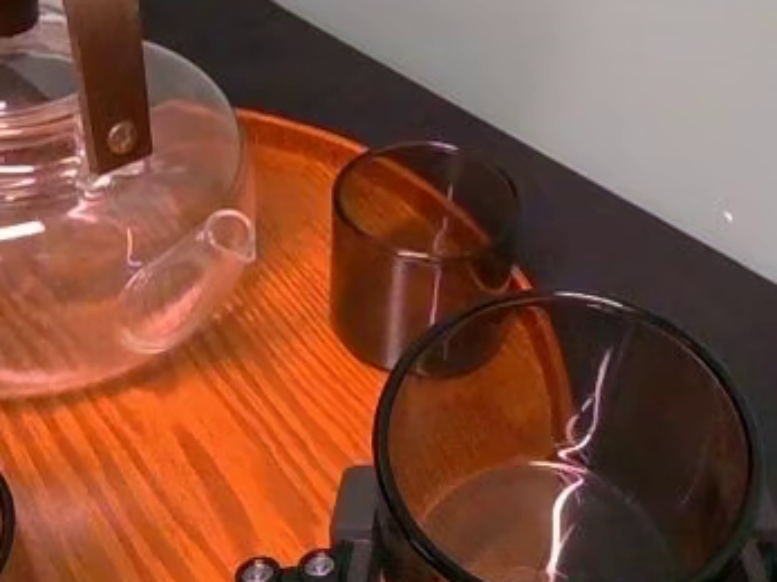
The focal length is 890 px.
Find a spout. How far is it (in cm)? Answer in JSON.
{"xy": [184, 285], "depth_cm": 26.4}
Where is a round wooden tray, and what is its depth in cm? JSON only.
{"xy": [184, 468], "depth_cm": 27.5}
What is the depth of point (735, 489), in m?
0.169
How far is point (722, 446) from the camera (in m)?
0.175
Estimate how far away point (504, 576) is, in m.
0.184
